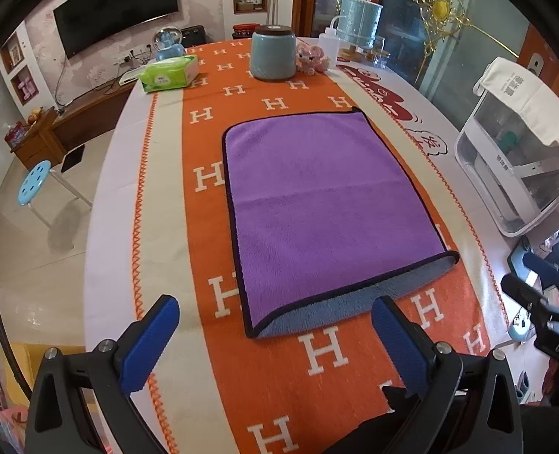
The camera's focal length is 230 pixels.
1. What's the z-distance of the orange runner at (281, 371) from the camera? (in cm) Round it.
Around 20 cm.
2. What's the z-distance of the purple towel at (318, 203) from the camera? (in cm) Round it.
Around 30 cm.
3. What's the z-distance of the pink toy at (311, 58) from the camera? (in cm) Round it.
Around 48 cm.
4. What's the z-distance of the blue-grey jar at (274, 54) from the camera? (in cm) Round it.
Around 42 cm.
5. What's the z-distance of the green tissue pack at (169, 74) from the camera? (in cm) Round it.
Around 42 cm.
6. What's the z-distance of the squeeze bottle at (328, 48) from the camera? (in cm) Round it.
Around 50 cm.
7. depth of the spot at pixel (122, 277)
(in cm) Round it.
Maybe 24 cm.
